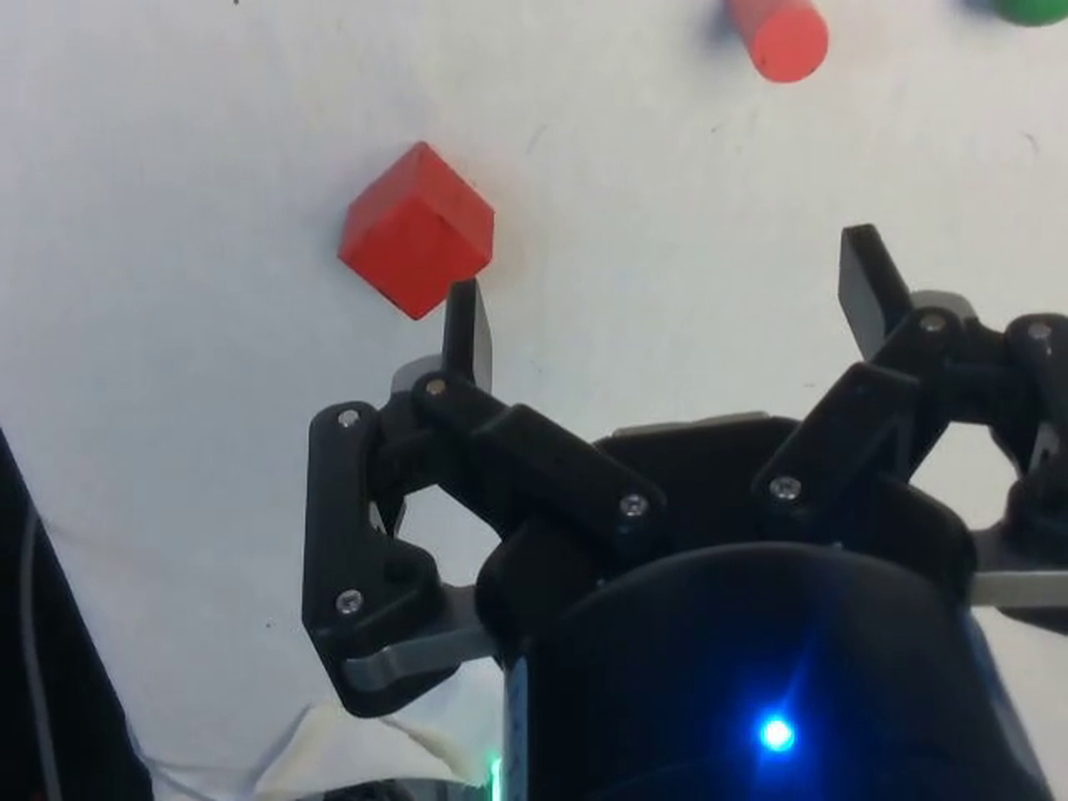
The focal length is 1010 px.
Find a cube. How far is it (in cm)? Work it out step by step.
Position in the image: (418, 234)
Opposite edges: (369, 283), (467, 185)
Size in pixels = sqrt((467 - 369)^2 + (283 - 185)^2) = 139 px
Physical size ≈ 6.6 cm
Depth = focal length * physical size / size in pixels = 1010 * 6.6 / 139 = 48.0 cm
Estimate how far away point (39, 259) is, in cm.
50.5
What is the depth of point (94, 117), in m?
0.460
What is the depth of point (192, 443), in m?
0.582
